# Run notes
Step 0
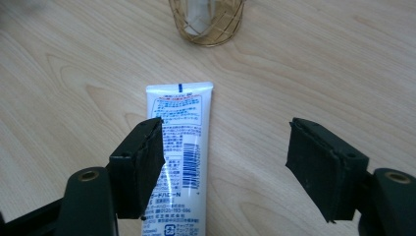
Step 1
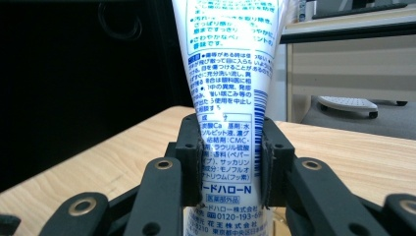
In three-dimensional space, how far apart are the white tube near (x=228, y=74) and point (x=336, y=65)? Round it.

The Euclidean distance from the white tube near (x=228, y=74) to point (x=336, y=65) measures 129 centimetres.

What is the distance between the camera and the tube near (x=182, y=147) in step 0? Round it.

The estimated depth of the tube near (x=182, y=147) in step 0 from the camera is 15 centimetres.

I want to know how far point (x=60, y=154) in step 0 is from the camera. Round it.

Point (x=60, y=154) in step 0 is at a depth of 19 centimetres.

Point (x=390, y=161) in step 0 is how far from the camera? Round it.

Relative to the camera, point (x=390, y=161) in step 0 sits at a depth of 16 centimetres.

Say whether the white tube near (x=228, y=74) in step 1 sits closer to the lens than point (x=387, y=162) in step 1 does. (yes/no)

yes

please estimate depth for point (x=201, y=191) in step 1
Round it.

The distance between the lens and point (x=201, y=191) in step 1 is 8 centimetres.

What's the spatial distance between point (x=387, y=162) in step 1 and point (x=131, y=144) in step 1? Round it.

Measured point to point, point (x=387, y=162) in step 1 and point (x=131, y=144) in step 1 are 42 centimetres apart.

